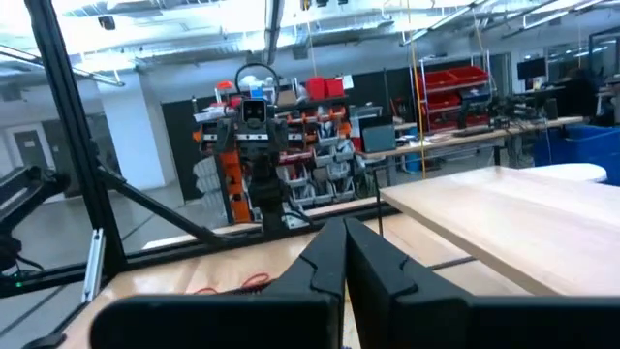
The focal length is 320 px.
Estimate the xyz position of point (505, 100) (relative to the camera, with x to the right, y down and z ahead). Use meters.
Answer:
(1.665, -0.649, 2.676)

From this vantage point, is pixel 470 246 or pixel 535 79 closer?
pixel 470 246

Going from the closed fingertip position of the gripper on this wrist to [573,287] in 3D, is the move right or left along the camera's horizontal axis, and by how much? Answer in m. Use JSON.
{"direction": "right", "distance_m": 0.140}

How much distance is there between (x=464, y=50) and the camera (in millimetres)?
4677

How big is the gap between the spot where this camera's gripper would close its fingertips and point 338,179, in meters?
2.291

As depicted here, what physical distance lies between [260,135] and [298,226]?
0.909 ft

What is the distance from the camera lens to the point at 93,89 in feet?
14.286

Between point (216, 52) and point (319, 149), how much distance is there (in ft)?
9.800

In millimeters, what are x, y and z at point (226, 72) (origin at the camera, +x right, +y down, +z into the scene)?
(-1244, -1503, 4540)

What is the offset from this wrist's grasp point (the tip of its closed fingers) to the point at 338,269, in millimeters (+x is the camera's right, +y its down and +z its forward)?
(-5, 2, -41)

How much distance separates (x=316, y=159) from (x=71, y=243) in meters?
2.751

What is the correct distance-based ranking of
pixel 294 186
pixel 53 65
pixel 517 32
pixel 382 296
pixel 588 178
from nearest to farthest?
pixel 382 296 < pixel 53 65 < pixel 588 178 < pixel 294 186 < pixel 517 32

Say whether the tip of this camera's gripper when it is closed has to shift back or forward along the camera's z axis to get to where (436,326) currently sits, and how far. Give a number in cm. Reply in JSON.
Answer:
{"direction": "back", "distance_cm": 6.7}

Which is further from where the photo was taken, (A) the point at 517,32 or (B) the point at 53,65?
(A) the point at 517,32

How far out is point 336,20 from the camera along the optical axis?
14.593ft

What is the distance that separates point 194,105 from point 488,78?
3.943 metres

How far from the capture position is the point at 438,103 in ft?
13.247

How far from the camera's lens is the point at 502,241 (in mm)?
247

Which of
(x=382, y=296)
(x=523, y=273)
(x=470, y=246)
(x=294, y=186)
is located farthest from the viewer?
(x=294, y=186)

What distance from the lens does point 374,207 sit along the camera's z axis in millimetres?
818

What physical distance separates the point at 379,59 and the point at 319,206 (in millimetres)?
3148

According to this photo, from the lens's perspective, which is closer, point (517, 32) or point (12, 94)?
point (12, 94)

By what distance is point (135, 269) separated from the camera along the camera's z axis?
697 millimetres

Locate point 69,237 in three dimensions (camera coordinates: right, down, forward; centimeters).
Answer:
(-261.9, 66.1, 334.6)

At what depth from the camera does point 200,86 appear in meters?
4.516

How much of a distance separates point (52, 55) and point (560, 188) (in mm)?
858

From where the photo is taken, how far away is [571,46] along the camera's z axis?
460.2 centimetres
